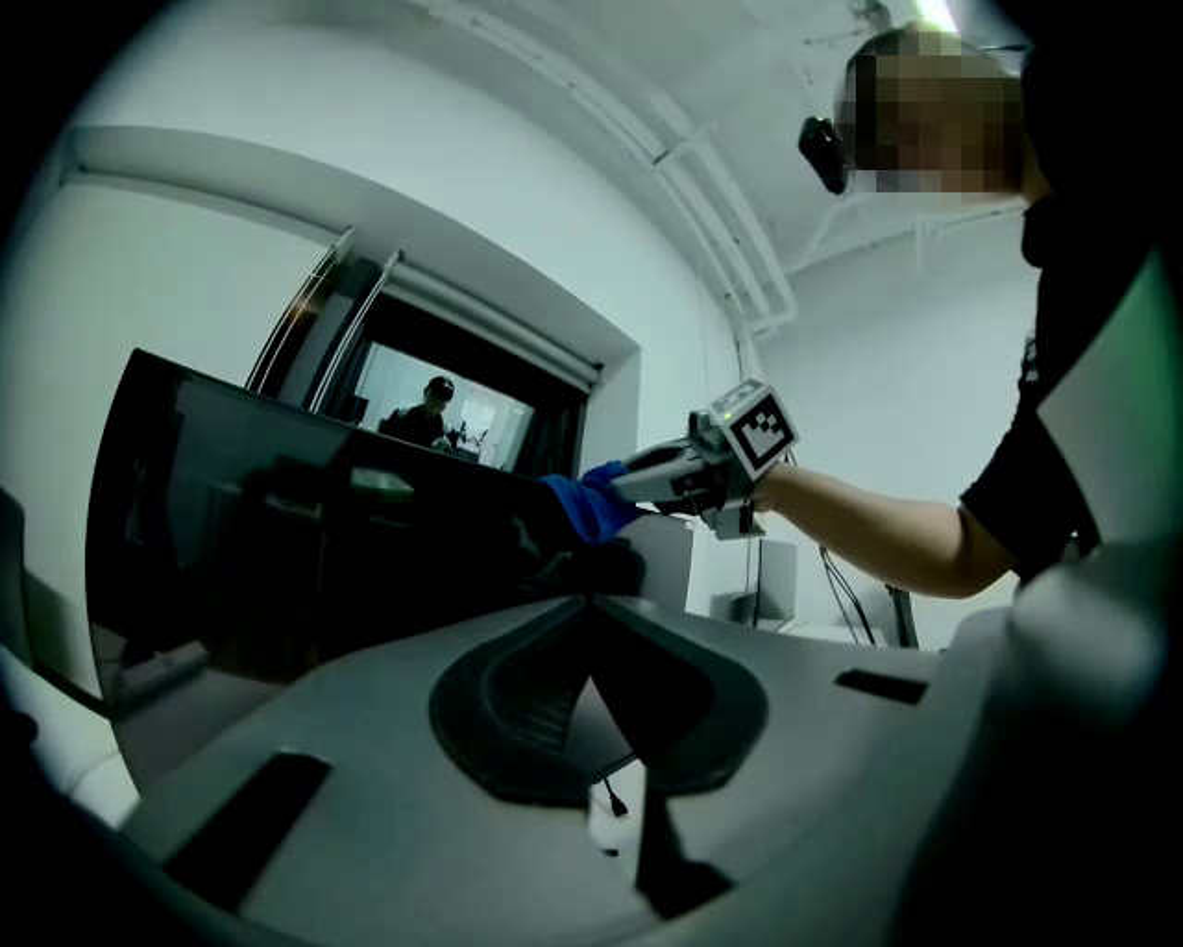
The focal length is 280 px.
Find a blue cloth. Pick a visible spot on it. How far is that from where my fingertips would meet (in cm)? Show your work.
Where the fingertips would meet: at (606, 592), depth ≈ 11.0 cm
Blue cloth: at (594, 511), depth ≈ 25.4 cm
Forward = object depth - fingertip depth = 25.4 - 11.0 = 14.4 cm
Right of the fingertips ≈ -0.2 cm
Down from the fingertips ≈ -1.0 cm
Distance = sqrt(forward^2 + right^2 + down^2) = sqrt(14.4^2 + (-0.2)^2 + (-1.0)^2) = 14.4 cm
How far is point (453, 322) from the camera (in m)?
0.649
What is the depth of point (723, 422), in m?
0.222
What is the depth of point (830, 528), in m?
0.215
